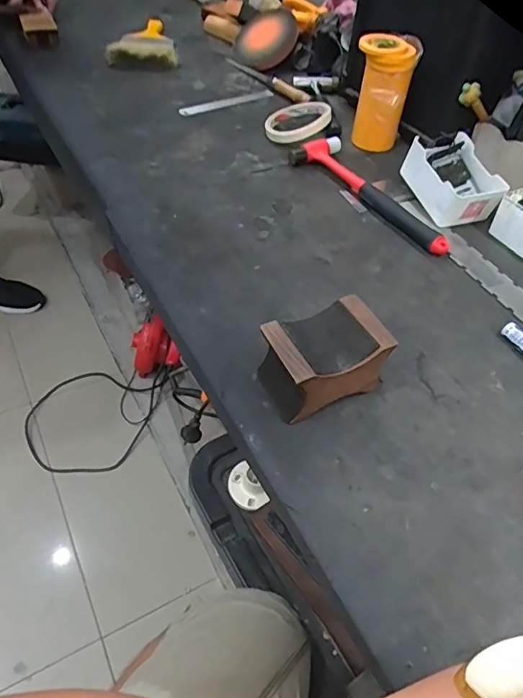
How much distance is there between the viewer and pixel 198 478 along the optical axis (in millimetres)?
776

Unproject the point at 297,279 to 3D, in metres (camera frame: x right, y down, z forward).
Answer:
(0.038, -0.073, 0.525)

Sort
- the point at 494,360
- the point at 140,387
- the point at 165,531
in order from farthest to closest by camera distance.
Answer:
1. the point at 140,387
2. the point at 165,531
3. the point at 494,360

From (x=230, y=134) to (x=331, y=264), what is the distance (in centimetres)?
29.0

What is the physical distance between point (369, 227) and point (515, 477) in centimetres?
32.6

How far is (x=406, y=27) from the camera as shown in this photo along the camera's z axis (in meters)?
0.641

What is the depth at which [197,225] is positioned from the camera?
1.878ft

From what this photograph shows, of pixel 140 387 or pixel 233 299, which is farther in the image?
pixel 140 387

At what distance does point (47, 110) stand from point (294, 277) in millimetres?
454

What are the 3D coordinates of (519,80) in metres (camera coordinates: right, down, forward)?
(0.289, -0.301, 0.563)

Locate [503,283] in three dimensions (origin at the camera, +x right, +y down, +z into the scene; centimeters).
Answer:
(25.9, -7.0, 53.9)

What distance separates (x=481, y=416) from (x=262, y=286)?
0.785ft

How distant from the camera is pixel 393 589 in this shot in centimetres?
33.0

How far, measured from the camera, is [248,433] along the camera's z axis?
0.408 metres

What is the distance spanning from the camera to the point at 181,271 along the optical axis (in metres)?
0.514

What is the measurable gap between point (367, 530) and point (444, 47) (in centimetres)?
58.1

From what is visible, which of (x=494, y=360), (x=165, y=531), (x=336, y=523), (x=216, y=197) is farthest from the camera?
(x=165, y=531)

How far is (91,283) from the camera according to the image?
1.538 meters

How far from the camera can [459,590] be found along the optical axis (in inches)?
13.08

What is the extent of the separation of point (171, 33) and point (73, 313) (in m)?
0.917

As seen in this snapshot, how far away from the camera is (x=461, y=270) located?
0.549 m

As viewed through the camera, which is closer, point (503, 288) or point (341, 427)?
point (341, 427)

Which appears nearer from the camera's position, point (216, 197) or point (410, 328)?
point (410, 328)
